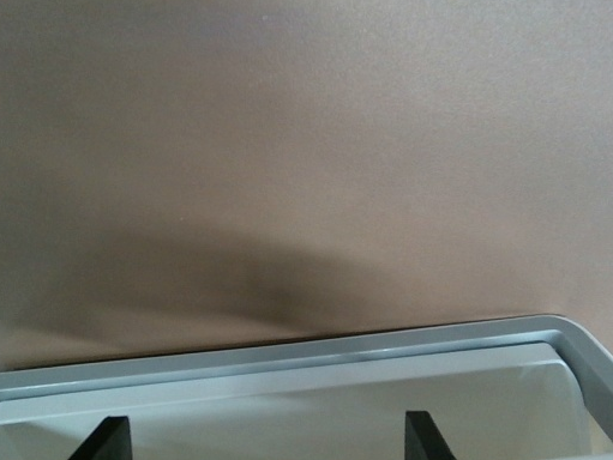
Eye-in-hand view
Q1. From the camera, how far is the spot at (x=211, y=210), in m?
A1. 0.177

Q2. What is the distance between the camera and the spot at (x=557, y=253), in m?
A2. 0.203

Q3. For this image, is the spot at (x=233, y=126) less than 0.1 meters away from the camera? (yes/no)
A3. no

